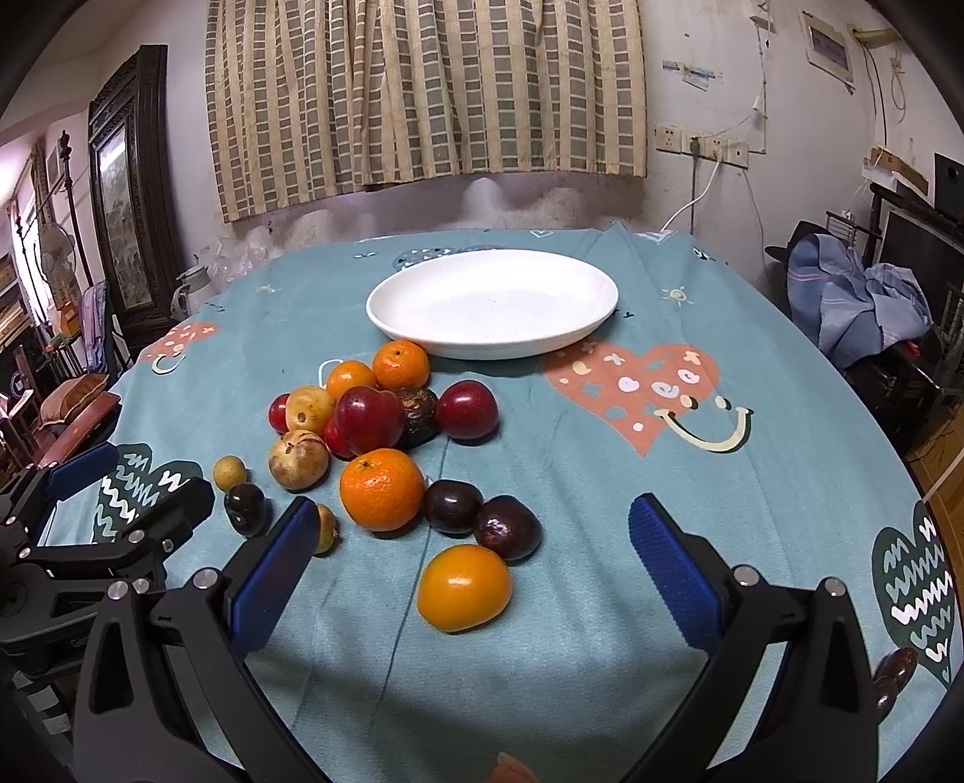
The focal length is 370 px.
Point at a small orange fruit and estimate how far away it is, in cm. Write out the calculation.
Location: (399, 365)
Endpoints: (372, 367), (428, 362)
Span in pixels = sqrt((428 - 372)^2 + (367 - 362)^2) = 56 px
Real span: about 4.4 cm
Distance from the camera = focal length * real span / span in pixels = 370 * 4.4 / 56 = 29.1 cm
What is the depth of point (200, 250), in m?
1.214
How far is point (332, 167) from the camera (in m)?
0.913
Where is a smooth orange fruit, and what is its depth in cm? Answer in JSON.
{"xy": [467, 583], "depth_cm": 13.4}
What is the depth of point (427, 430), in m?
0.240
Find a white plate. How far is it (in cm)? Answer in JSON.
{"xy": [480, 303], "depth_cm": 40.7}
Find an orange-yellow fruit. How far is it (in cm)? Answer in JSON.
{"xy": [309, 406], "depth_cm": 23.5}
